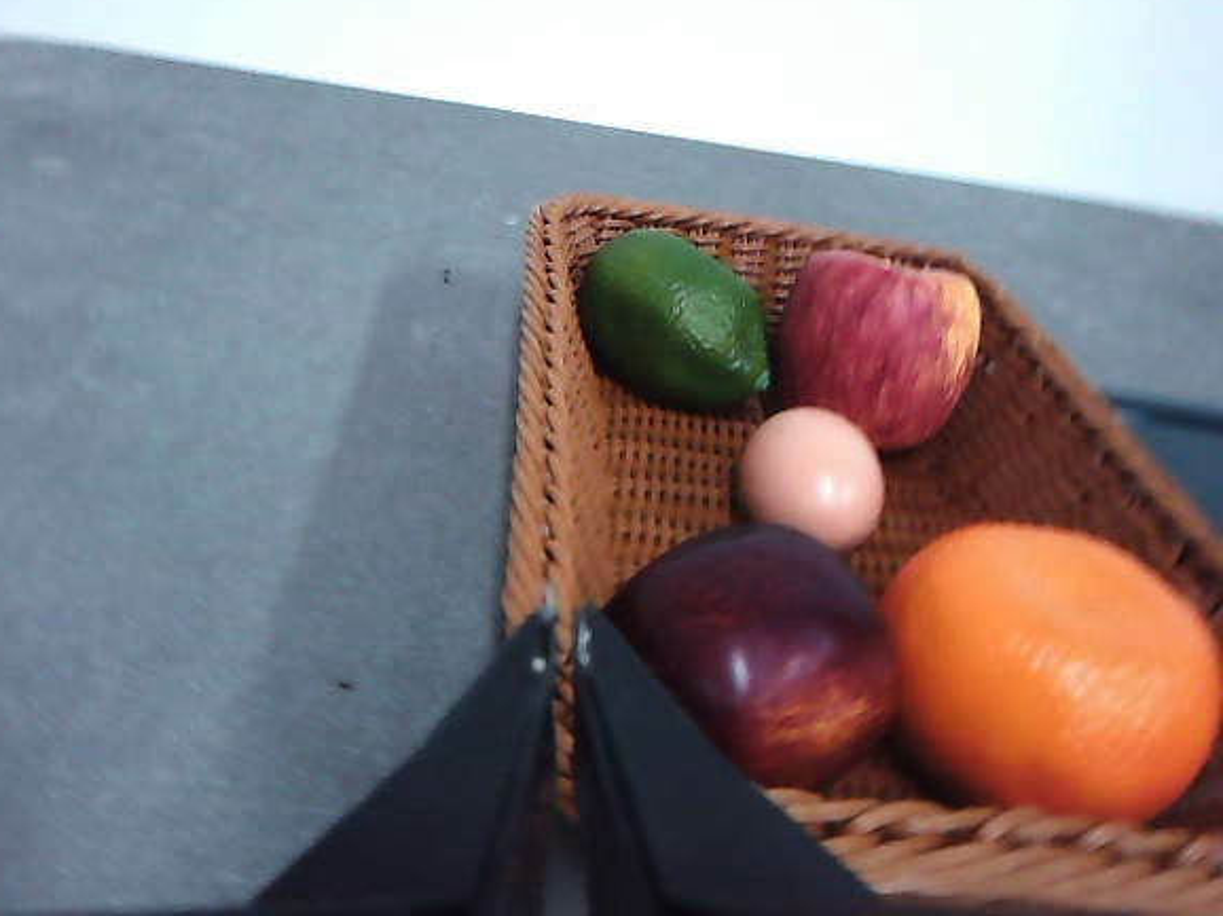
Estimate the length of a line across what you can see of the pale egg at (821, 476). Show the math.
True size ≈ 4.5 cm
Edge pixels: (746, 450), (884, 498)
Apparent size = √((884 − 746)² + (498 − 450)²) = 146 px
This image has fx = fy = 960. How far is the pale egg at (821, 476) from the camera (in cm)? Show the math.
Distance = focal length × true size / apparent size = 960 × 4.5 / 146 = 29.6 cm
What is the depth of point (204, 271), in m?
0.43
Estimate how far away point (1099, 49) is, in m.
0.68
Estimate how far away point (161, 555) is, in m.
0.28
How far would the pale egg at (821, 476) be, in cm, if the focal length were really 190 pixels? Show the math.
Distance = focal length × true size / apparent size = 190 × 4.5 / 146 = 5.9 cm
